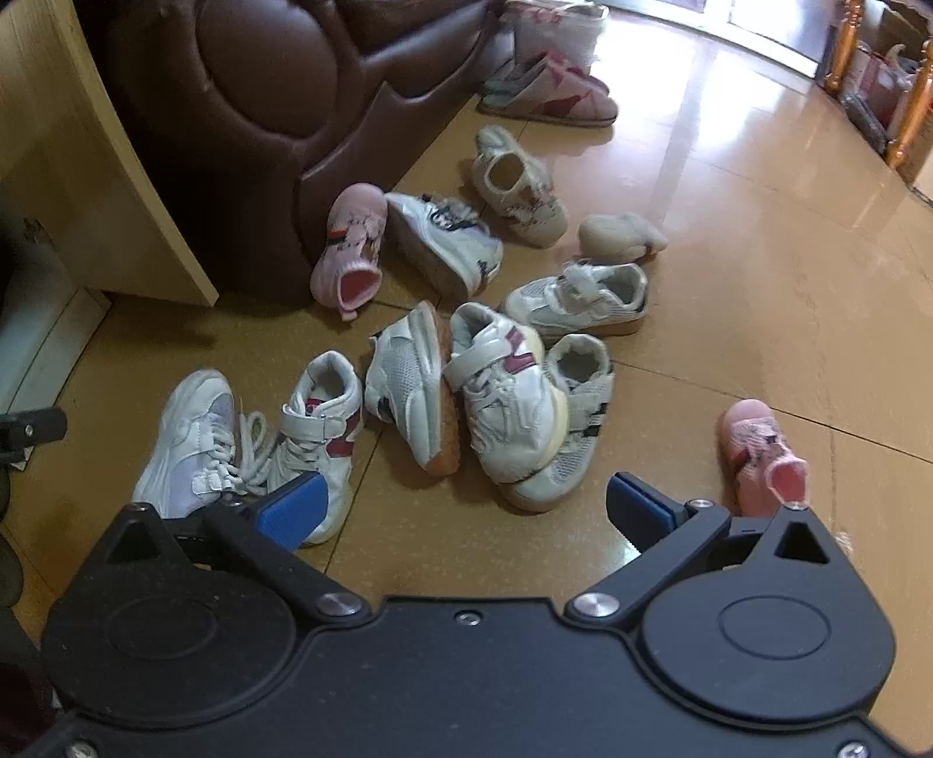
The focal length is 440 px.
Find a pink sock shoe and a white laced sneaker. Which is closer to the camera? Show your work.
Pink sock shoe: at (344, 277), depth ≈ 41.4 cm
White laced sneaker: at (516, 414), depth ≈ 31.6 cm
Comparison: 31.6 < 41.4
Answer: white laced sneaker
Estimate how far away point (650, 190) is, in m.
0.583
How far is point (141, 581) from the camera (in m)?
0.050
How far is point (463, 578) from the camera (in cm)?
33.0
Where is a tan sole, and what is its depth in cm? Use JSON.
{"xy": [445, 462], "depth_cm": 32.9}
